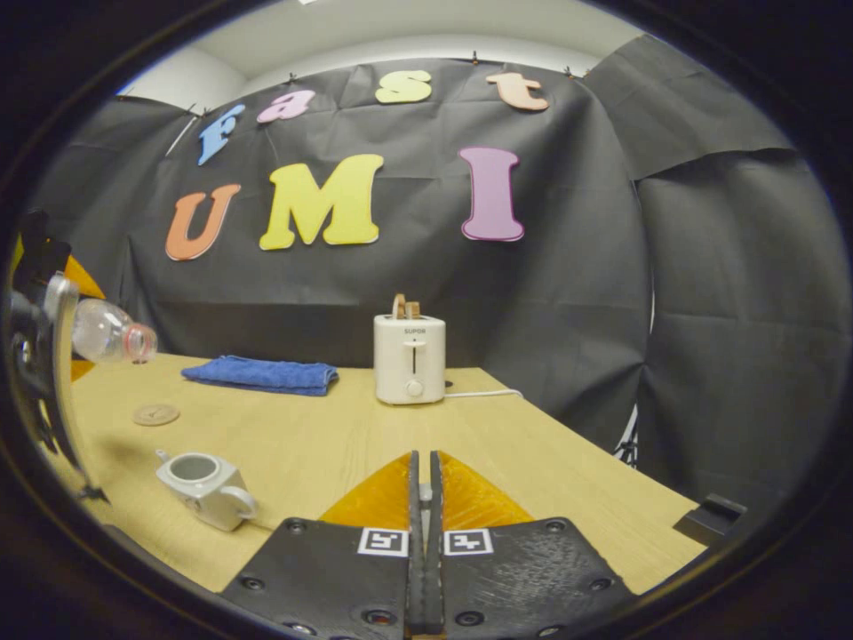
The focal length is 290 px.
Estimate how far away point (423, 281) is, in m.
0.728
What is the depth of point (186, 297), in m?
0.700
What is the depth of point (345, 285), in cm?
72.8
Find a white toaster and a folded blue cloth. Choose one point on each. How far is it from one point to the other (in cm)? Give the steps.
White toaster: at (410, 358), depth ≈ 52.0 cm
Folded blue cloth: at (261, 373), depth ≈ 57.1 cm
Difference in the image plane ≈ 33.2 cm
Depth difference = 57.1 - 52.0 = 5.1 cm
Total distance = √(difference in the image plane² + depth difference²) = √(33.2² + 5.1²) = 33.6 cm
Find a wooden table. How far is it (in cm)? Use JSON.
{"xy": [319, 444], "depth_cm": 35.1}
